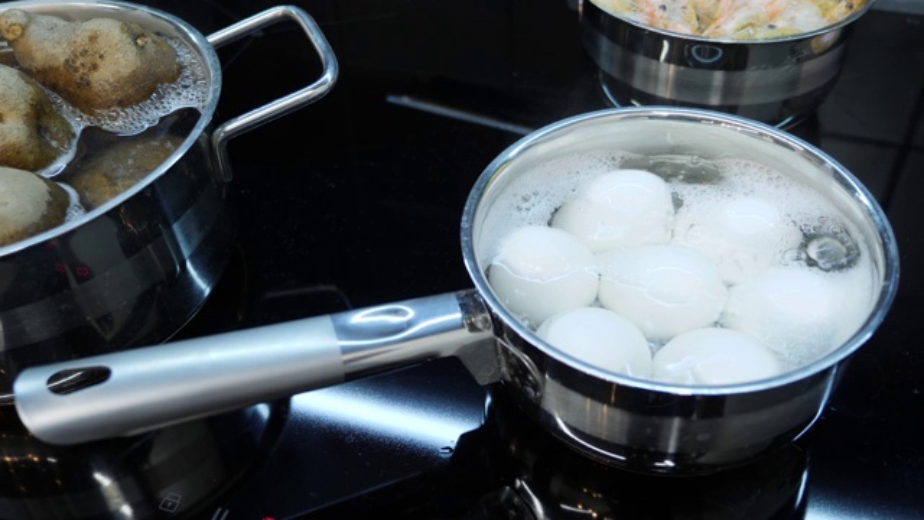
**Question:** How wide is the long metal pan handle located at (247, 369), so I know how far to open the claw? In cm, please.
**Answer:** 2.6 cm

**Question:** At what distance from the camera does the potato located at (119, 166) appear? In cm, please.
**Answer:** 62.5 cm

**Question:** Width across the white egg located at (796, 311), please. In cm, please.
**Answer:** 3.8 cm

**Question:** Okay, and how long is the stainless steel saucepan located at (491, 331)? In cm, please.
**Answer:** 32.5 cm

